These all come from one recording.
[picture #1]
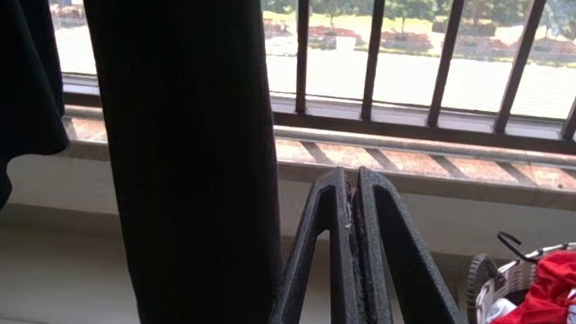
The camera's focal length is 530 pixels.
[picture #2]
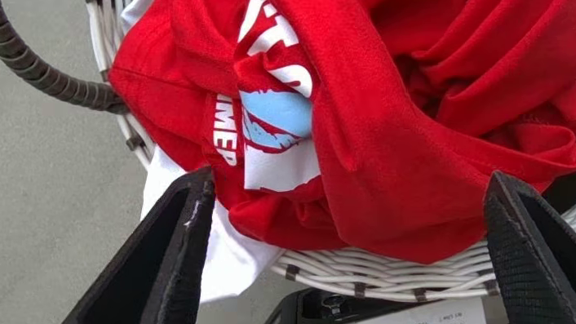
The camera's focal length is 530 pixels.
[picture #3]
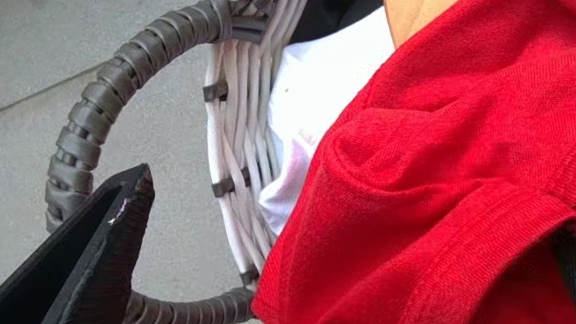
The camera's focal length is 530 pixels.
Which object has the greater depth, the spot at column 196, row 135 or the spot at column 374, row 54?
the spot at column 196, row 135
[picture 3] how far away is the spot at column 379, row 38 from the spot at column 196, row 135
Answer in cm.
approximately 42.3 cm
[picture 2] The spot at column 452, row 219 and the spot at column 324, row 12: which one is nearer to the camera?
the spot at column 324, row 12
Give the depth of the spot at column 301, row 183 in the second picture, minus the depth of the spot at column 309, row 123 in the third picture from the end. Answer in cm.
-81.7 cm
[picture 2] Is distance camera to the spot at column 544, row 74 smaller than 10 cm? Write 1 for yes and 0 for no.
0
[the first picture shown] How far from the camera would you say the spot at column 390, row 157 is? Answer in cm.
approximately 101.2 cm
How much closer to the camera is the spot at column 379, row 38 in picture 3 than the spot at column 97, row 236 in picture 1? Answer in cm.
99.8 cm
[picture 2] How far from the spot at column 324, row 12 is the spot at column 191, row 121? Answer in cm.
approximately 10.4 cm
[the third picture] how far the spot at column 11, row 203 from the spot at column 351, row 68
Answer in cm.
approximately 60.6 cm
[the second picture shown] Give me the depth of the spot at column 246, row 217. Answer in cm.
approximately 27.4 cm
